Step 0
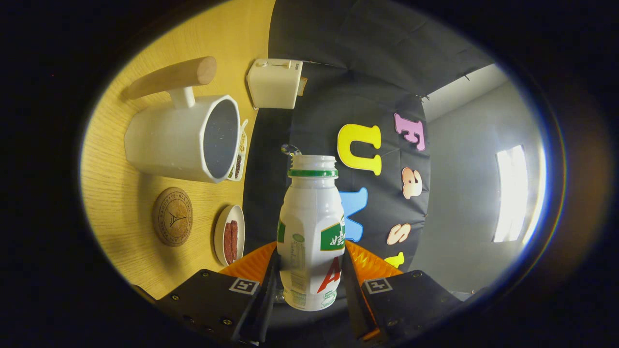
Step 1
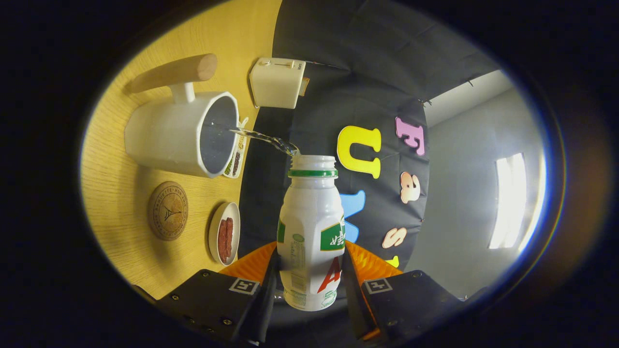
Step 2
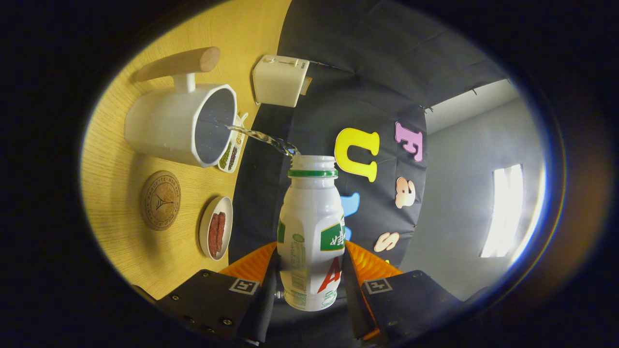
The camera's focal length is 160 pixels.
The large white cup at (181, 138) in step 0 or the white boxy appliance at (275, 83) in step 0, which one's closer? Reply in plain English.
In the depth comparison of the white boxy appliance at (275, 83) in step 0 and the large white cup at (181, 138) in step 0, the closer one is the large white cup.
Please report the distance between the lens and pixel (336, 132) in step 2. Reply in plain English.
The camera is separated from pixel (336, 132) in step 2 by 35.2 inches.
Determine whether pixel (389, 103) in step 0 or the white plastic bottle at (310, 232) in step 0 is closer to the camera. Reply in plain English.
Between pixel (389, 103) in step 0 and the white plastic bottle at (310, 232) in step 0, the one closer to the camera is the white plastic bottle at (310, 232) in step 0.
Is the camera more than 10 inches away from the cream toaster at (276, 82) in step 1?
yep
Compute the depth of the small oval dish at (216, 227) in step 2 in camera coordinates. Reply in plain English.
Along the camera's viewing axis, the small oval dish at (216, 227) in step 2 is 13.0 inches out.
